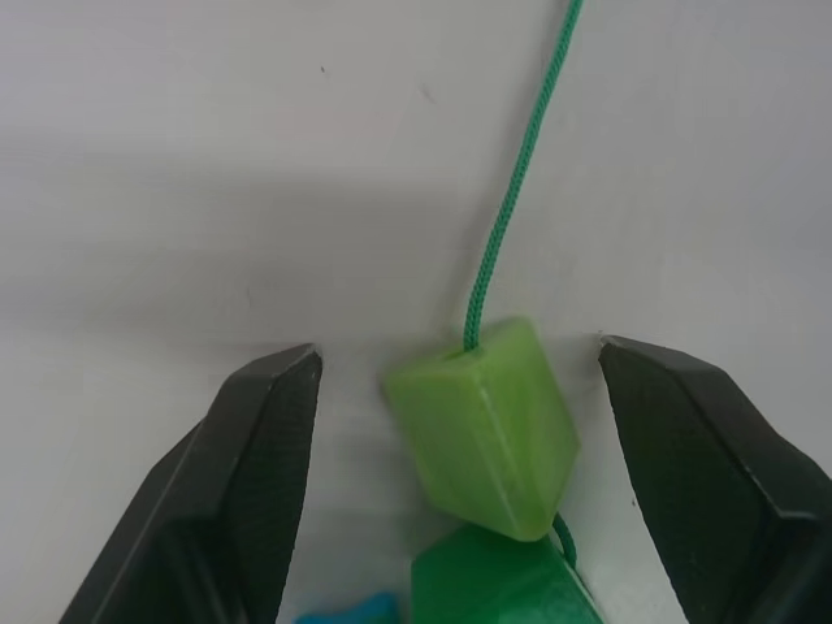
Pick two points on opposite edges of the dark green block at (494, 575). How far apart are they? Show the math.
Actual size: about 3.0 cm
Edge pixels: (411, 575), (577, 575)
Apparent size = 577 - 411 = 166 px
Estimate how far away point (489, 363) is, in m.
0.08
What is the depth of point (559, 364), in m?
0.10
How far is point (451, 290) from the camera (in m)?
0.10
